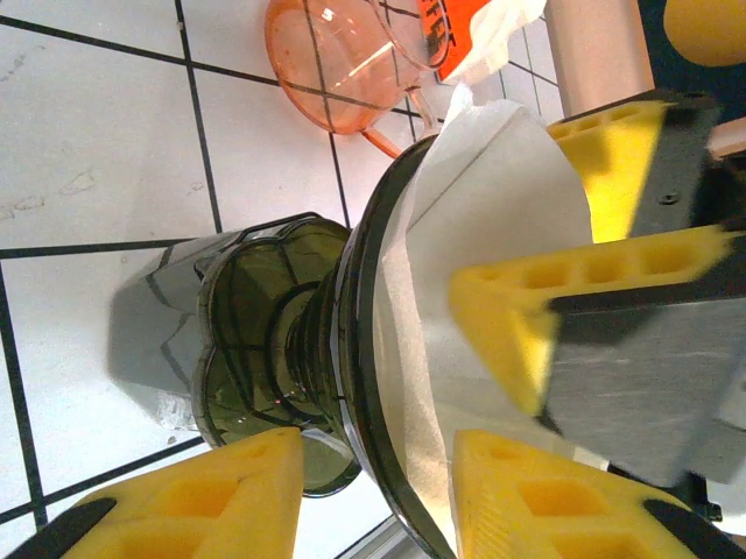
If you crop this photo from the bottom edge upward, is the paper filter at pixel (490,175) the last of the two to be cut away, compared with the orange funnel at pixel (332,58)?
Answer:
no
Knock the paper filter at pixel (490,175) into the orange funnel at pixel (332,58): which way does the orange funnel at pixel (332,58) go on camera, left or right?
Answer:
left
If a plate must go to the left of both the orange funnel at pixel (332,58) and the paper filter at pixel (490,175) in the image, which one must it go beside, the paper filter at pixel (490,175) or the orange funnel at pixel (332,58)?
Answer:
the orange funnel
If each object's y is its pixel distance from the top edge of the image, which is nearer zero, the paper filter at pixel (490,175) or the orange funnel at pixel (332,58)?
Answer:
the orange funnel
